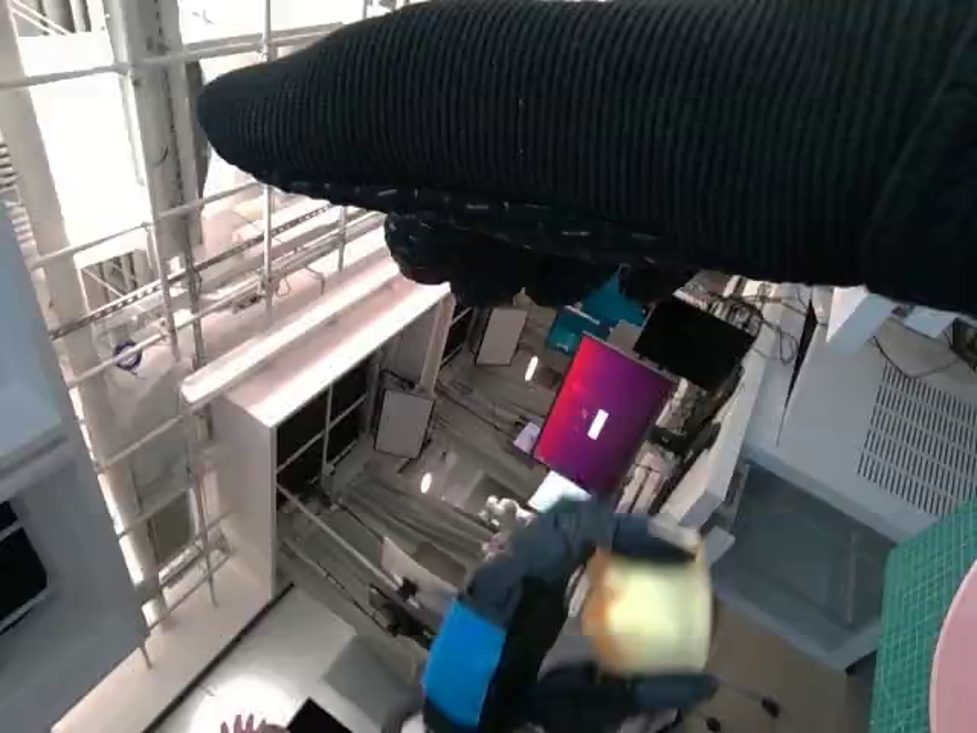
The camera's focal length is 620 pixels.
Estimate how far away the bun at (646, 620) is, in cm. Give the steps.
Actual span ≈ 4.8 cm
Opposite edges: (644, 560), (649, 673)
Span in pixels = √((649 − 644)² + (673 − 560)²) = 113 px
Depth = focal length × actual span ÷ span in pixels = 620 × 4.8 ÷ 113 = 26.3 cm
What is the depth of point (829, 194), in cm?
7.1
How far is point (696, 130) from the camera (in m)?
0.074
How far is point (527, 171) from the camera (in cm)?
8.2
